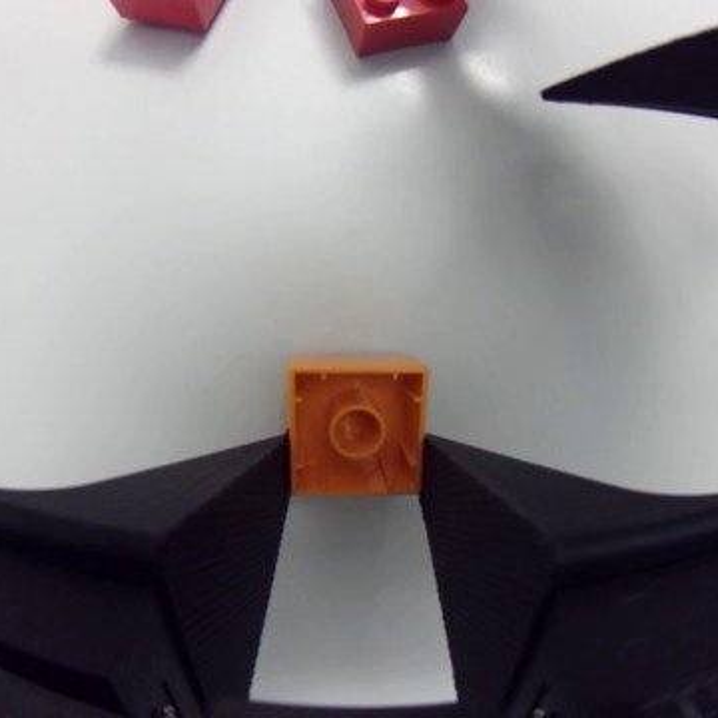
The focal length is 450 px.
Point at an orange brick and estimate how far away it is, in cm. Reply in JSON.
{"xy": [358, 395], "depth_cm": 10.4}
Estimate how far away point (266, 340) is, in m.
0.121
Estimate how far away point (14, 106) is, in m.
0.107
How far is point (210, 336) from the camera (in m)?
0.119
